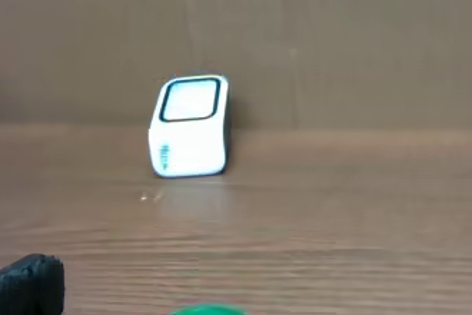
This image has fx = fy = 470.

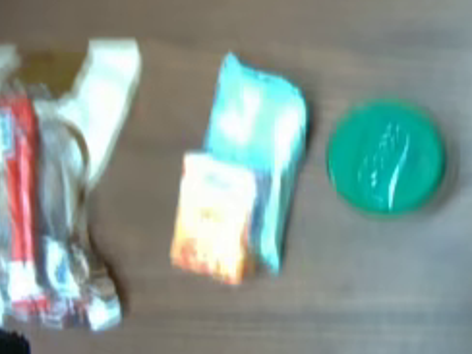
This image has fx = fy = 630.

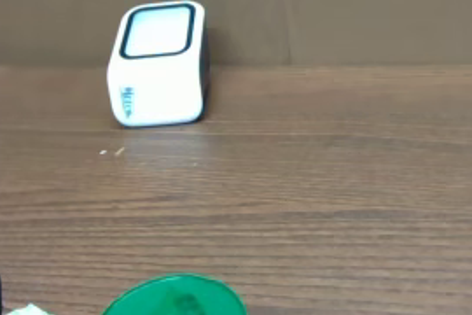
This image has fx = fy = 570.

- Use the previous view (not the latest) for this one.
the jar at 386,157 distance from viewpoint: 33.7 cm
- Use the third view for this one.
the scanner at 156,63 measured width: 9.0 cm
